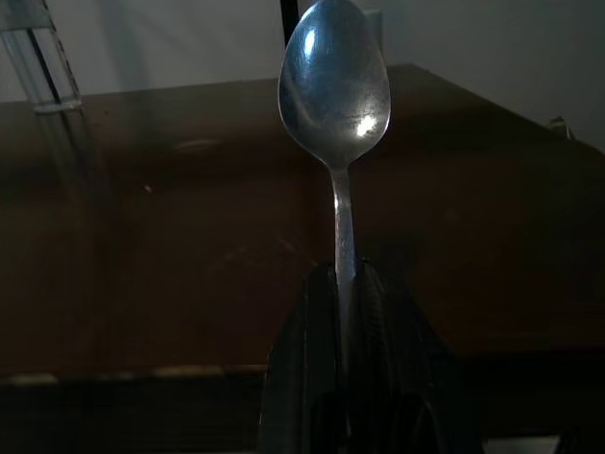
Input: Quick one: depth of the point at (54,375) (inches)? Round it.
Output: 5
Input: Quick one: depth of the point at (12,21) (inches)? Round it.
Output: 21
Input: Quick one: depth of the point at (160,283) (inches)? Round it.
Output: 7
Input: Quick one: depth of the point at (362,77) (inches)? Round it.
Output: 5
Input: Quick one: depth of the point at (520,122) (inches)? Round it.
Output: 13
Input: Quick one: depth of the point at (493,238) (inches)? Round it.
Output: 7
